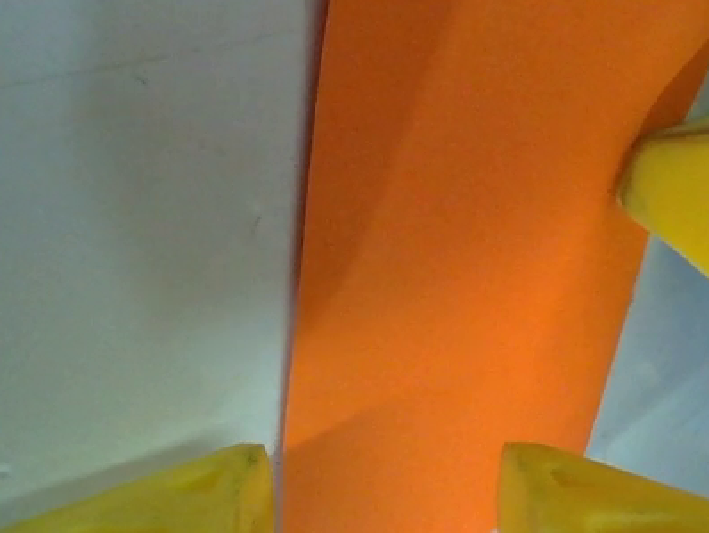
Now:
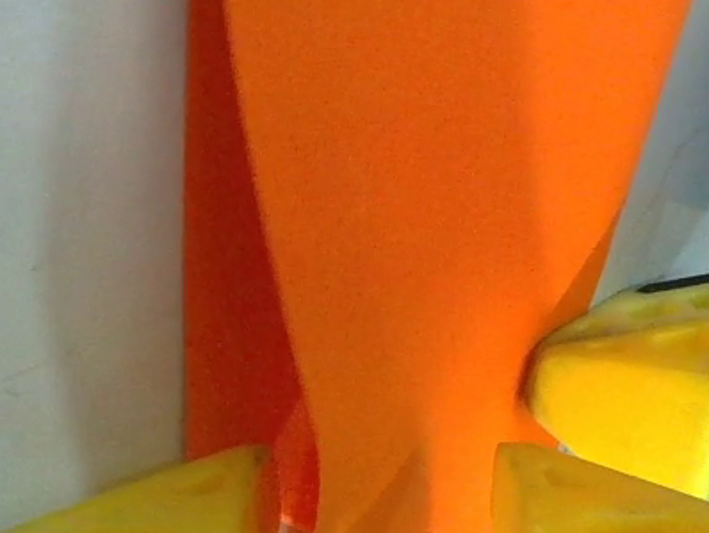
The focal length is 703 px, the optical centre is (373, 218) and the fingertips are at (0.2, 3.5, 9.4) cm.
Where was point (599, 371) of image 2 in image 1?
[703, 156]
